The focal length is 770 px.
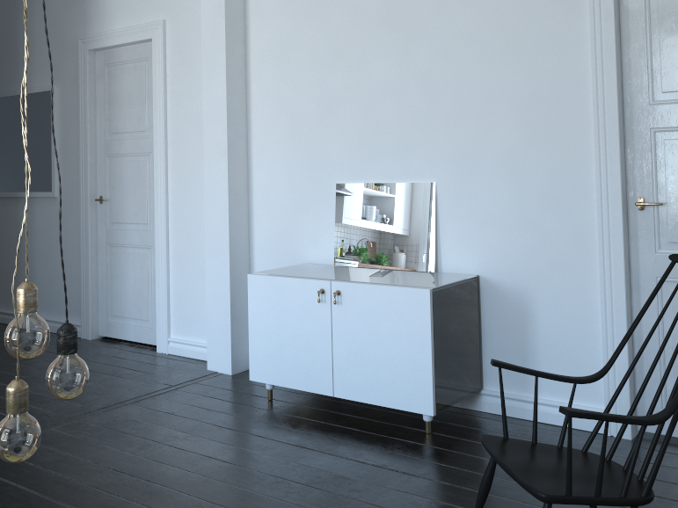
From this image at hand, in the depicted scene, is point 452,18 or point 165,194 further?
point 165,194

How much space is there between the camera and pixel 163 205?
5.73m

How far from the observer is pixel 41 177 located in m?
6.61

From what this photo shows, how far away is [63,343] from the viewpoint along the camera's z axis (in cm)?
139

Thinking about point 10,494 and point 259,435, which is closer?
point 10,494

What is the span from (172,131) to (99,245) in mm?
1301

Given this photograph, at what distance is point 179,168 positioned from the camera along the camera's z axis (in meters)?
5.62

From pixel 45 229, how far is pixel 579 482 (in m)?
5.36

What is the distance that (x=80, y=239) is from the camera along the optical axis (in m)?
6.34

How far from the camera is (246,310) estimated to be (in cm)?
530

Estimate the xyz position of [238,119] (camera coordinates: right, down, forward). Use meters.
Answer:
(-0.67, -0.90, 5.12)

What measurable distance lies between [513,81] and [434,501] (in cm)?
212

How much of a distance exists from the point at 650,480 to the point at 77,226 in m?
5.08

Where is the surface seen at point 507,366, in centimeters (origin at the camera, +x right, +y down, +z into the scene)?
(59, 39, 282)

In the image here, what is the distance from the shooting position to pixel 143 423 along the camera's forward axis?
169 inches

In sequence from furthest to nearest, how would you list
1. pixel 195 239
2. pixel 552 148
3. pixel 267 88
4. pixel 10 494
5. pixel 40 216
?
pixel 40 216
pixel 195 239
pixel 267 88
pixel 552 148
pixel 10 494

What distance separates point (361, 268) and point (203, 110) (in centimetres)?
198

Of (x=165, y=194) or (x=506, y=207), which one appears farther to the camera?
(x=165, y=194)

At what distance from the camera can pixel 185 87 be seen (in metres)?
5.51

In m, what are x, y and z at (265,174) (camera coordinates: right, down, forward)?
(-0.49, -0.53, 5.14)

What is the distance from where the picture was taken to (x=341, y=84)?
4710mm

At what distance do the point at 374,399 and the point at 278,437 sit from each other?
0.52m

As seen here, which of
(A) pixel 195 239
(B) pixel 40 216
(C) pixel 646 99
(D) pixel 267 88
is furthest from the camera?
(B) pixel 40 216
